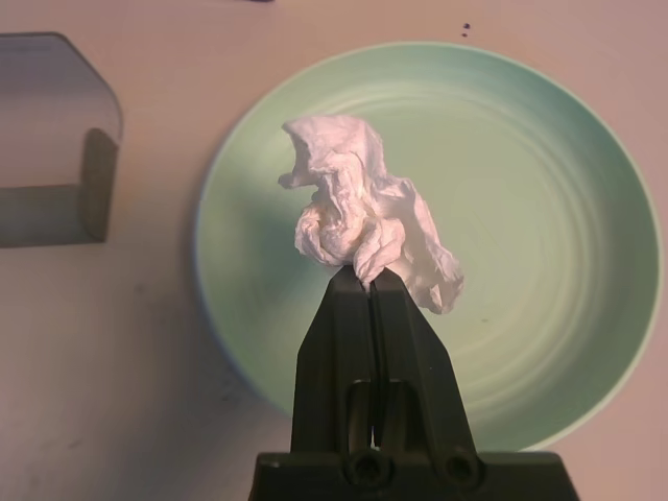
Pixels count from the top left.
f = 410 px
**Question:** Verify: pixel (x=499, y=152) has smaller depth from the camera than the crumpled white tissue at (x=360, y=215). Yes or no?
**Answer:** no

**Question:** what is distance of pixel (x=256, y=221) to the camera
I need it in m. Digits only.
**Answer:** 0.204

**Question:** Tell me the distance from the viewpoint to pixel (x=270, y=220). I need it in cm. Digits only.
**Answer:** 20.6

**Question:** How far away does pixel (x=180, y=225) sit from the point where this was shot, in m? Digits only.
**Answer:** 0.212

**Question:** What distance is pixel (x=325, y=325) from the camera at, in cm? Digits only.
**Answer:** 9.8

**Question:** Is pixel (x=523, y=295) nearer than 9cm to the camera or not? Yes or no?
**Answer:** no

